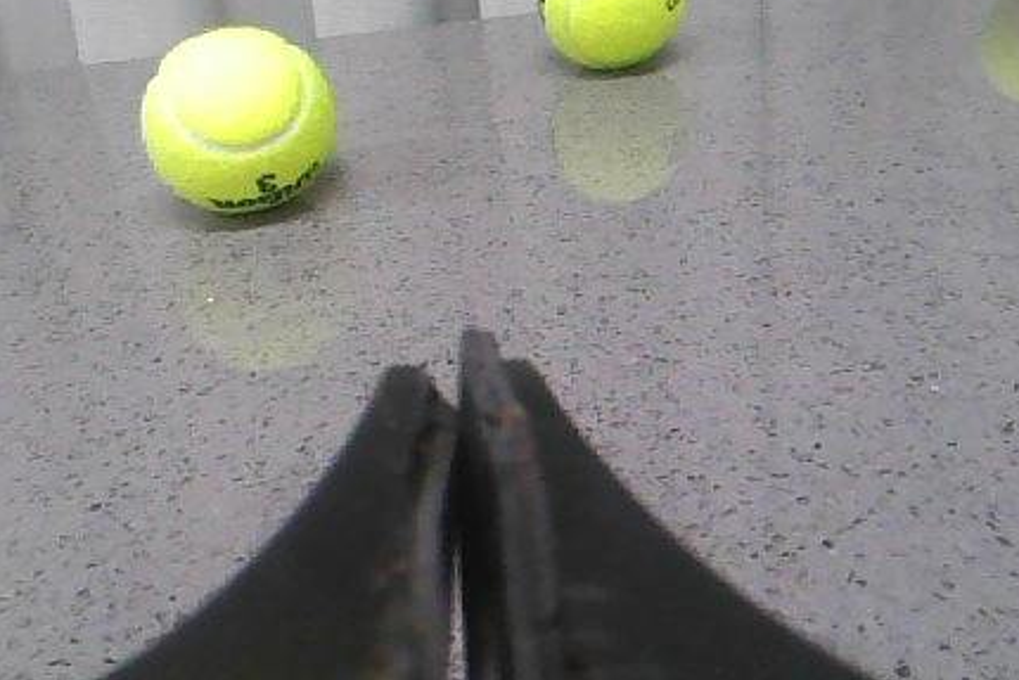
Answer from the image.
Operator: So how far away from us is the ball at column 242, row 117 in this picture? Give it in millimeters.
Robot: 412 millimeters
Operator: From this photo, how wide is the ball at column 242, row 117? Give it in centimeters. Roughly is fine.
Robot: 7 centimeters
